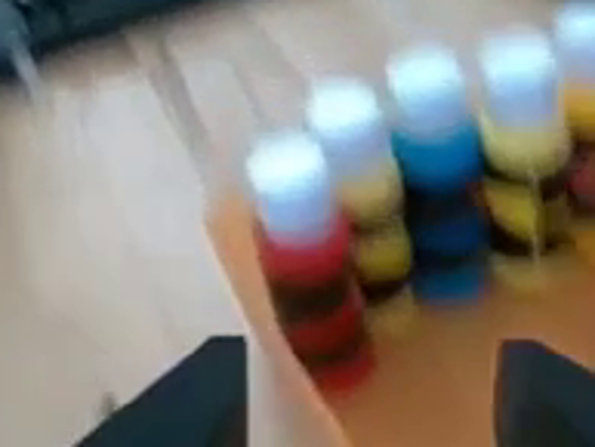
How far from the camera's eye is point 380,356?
39.5cm

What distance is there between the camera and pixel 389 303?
1.291ft

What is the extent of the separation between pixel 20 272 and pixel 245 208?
153 mm

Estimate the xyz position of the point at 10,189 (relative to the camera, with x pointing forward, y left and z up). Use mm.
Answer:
(540, 155, 19)

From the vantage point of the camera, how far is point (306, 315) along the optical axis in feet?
1.166

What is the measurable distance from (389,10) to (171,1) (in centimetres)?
15.2

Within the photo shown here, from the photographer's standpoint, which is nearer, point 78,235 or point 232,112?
point 78,235

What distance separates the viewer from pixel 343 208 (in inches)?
14.02

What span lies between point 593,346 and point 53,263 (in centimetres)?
25.2

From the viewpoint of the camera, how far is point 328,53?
0.590 m

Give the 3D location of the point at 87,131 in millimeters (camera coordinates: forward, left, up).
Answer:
(571, 120, 53)

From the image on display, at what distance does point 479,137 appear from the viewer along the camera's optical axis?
1.219ft

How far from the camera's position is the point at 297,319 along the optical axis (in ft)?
1.171

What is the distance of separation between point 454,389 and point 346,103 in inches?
4.51

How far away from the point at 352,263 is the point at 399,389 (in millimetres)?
57

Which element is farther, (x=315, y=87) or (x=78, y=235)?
(x=315, y=87)

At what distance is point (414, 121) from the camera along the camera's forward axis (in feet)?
1.177

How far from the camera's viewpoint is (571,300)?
1.312 feet

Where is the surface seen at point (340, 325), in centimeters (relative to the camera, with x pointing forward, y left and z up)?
(36.2, -1.5, -3.6)

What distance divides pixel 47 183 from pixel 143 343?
150mm
